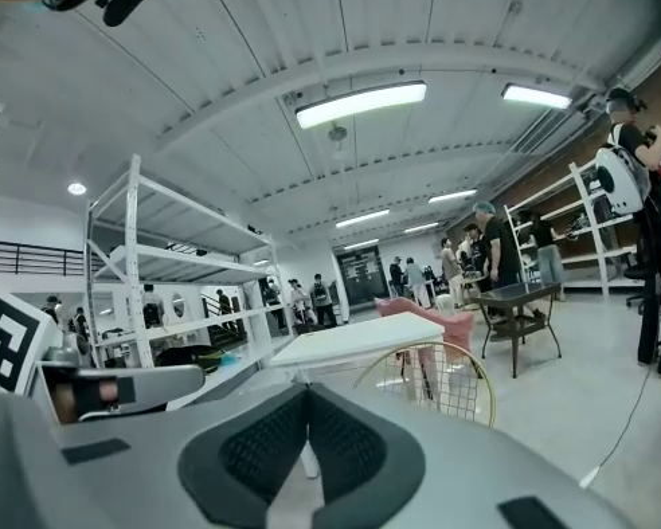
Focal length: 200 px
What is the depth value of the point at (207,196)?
The point at (207,196) sits about 255.5 centimeters away.
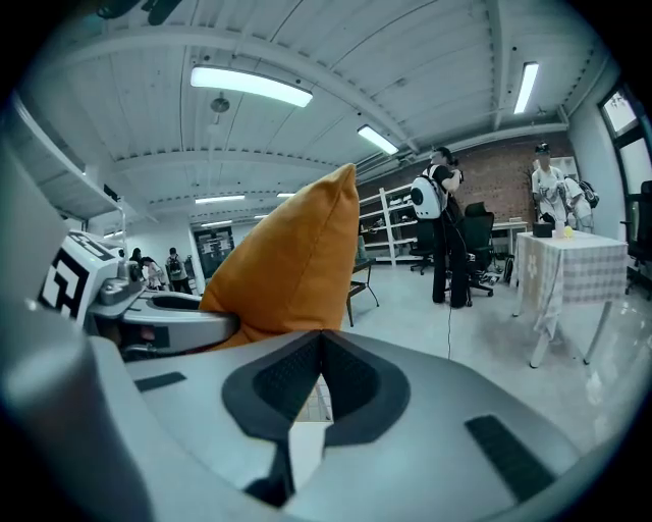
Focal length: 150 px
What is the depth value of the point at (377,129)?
The point at (377,129) sits about 236.8 centimeters away.
